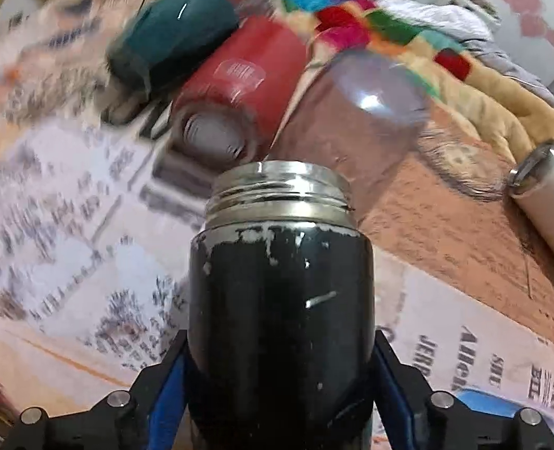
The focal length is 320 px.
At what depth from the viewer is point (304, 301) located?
0.08m

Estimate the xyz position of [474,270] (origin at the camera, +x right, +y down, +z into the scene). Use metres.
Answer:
(0.155, 0.033, 0.214)

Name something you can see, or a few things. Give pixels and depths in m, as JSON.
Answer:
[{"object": "black metal flask cup", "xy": [281, 316], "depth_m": 0.081}]

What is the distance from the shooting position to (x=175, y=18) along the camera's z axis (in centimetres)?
18.3

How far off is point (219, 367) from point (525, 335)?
26.4 cm

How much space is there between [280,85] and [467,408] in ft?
0.58

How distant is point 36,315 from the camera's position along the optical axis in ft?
0.43

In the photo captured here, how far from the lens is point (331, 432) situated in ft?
0.24

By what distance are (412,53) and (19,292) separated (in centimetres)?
72.8

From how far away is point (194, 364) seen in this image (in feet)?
0.29

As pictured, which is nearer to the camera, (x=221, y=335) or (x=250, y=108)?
(x=221, y=335)

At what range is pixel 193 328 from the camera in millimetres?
92

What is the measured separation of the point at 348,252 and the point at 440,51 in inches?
27.97

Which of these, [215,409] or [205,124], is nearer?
[215,409]

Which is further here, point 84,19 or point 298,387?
point 84,19

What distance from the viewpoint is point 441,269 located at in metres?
0.21

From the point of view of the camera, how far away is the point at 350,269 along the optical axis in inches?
3.56

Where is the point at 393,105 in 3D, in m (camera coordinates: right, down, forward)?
(0.054, -0.057, 0.137)
